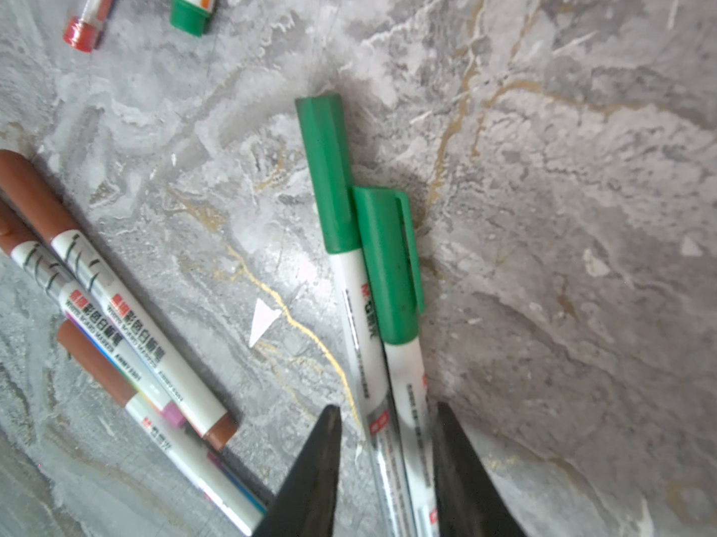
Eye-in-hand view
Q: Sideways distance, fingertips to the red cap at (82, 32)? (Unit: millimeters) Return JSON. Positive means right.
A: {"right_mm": -105}
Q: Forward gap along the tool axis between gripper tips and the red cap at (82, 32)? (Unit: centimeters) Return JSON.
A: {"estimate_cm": 6.6}
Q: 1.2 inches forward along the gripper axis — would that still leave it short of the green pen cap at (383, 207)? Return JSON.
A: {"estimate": false}
